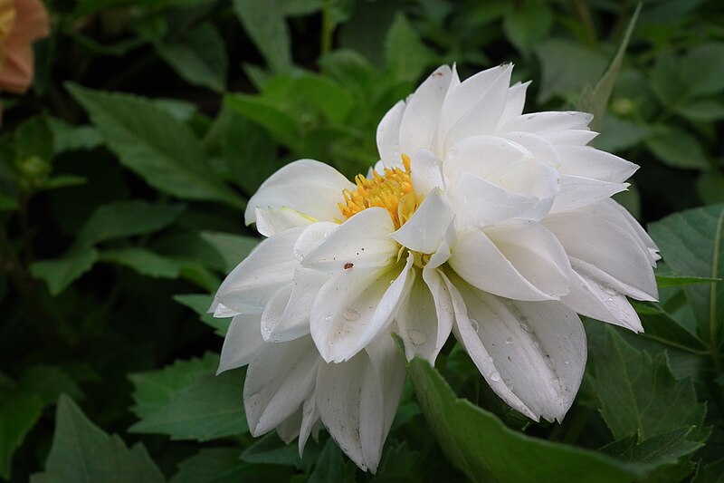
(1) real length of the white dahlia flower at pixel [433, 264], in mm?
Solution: 110mm
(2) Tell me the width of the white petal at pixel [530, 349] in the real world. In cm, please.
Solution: 2.5cm
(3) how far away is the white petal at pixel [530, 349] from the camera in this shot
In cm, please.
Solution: 26.5cm
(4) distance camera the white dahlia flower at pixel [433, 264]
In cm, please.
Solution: 26.8cm
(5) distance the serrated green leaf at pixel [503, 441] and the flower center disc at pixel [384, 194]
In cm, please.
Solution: 8.3cm
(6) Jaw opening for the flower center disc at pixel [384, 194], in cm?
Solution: 2.0cm
